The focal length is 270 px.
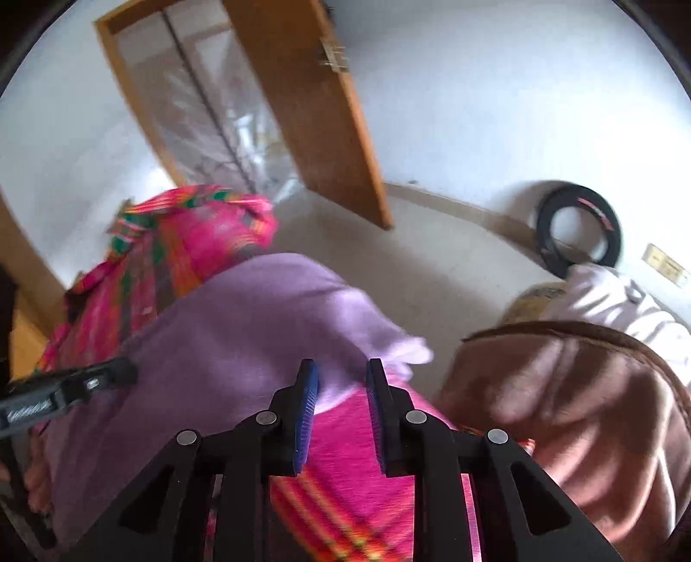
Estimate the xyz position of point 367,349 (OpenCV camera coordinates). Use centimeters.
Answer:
(1.2, 2.6, 13.3)

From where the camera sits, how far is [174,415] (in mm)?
127

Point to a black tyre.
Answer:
(579, 225)

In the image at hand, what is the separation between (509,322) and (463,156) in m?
0.922

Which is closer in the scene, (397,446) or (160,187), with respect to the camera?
(397,446)

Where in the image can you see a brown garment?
(575, 415)

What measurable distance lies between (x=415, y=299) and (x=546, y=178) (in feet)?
2.443

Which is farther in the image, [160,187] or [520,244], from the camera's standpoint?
[160,187]

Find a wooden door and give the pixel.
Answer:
(311, 108)

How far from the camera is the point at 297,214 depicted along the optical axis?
69.54 inches

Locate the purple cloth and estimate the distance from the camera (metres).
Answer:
(242, 329), 0.159 metres

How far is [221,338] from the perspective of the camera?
0.516ft

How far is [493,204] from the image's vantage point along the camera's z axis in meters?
1.045

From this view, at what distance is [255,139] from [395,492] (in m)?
2.060

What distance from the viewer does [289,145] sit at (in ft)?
5.602

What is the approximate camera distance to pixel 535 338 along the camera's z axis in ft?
1.002

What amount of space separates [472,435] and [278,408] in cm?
6.5

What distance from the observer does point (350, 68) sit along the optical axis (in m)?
1.011

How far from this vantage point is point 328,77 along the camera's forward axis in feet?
2.687

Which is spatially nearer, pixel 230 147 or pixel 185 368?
pixel 185 368

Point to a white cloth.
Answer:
[613,298]

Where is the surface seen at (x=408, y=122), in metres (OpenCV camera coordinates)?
(0.310, -0.844, 1.064)
